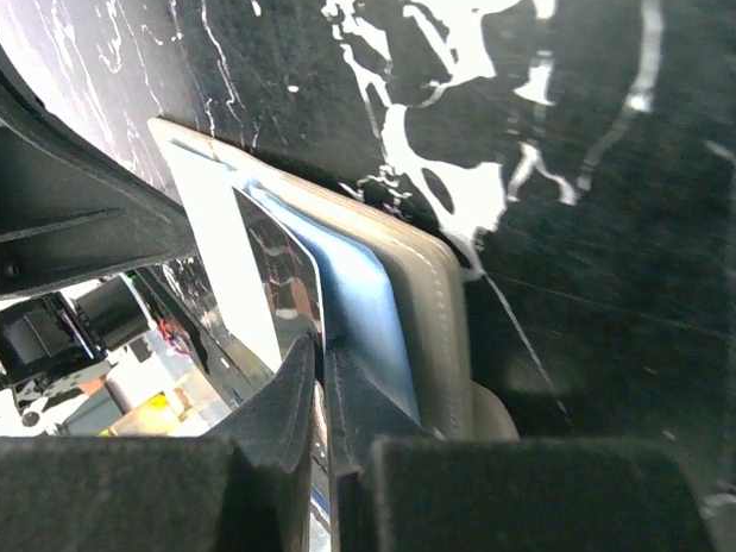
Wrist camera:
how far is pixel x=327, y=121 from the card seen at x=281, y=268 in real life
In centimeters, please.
5.4 centimetres
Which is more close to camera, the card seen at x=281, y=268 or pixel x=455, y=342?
pixel x=455, y=342
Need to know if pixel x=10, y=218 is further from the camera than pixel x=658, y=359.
yes
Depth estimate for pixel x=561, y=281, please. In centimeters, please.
8.5 centimetres
